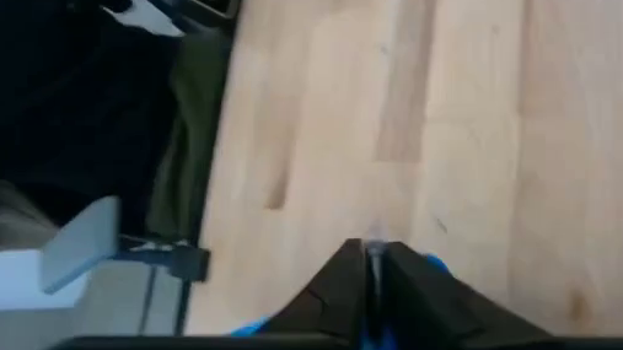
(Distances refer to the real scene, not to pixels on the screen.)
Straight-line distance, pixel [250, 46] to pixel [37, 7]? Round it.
About 18 inches
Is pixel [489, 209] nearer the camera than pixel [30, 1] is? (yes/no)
Yes
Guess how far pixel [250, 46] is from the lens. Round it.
About 13 inches
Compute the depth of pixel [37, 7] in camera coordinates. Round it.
About 24 inches
